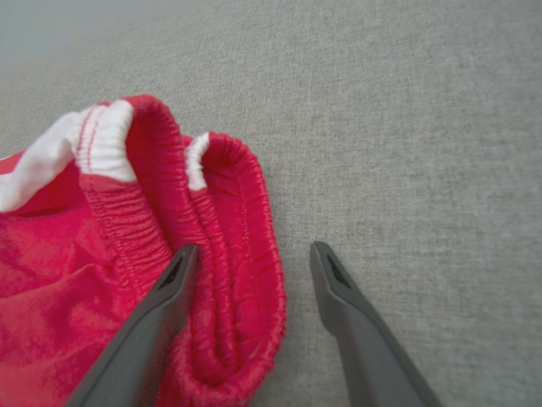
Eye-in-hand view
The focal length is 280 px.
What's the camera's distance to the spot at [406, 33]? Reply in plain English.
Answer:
Its depth is about 13.8 cm.
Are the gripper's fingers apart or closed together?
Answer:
Apart
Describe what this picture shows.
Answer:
A red garment with white trim lies bunched on a grey surface, with two dark gripper fingers at the bottom of the view.
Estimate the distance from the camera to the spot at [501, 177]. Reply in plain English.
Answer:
Its depth is about 9.4 cm.
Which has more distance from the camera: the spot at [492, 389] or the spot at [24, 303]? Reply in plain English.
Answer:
That would be the spot at [24, 303].
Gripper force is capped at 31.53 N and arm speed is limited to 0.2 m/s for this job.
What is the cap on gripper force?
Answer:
31.53 N
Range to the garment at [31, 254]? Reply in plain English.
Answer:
11.9 cm, roughly.
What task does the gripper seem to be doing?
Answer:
Handling or folding a garment
